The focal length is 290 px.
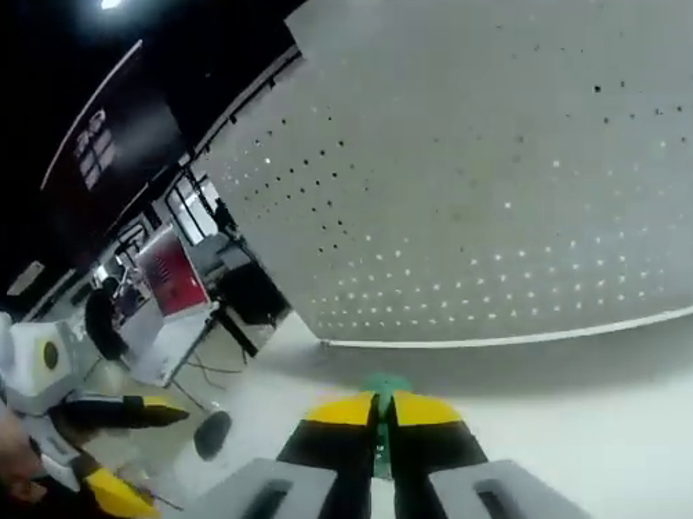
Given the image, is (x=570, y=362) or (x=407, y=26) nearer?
(x=407, y=26)

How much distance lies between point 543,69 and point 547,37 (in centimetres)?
2.7

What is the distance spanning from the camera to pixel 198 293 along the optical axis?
0.666 metres

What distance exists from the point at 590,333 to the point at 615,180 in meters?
0.184

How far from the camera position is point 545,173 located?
0.616ft

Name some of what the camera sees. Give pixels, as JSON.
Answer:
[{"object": "small green hook", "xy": [384, 402]}]

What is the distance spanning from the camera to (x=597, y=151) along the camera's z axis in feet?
0.500

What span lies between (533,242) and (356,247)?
193 mm

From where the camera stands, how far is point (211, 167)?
1.273ft

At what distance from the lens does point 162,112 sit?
468 mm

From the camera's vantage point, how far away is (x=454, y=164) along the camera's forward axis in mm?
226

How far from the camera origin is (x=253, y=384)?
51.9 cm

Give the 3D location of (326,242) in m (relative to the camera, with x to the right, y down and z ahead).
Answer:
(-0.024, -0.021, 0.357)

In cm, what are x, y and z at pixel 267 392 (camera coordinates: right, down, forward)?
(-14.8, 23.9, 47.6)

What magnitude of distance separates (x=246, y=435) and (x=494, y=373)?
38.9 centimetres

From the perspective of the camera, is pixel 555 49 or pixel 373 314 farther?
pixel 373 314

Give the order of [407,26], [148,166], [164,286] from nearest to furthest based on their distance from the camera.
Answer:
1. [407,26]
2. [148,166]
3. [164,286]

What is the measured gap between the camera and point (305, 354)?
52.4cm
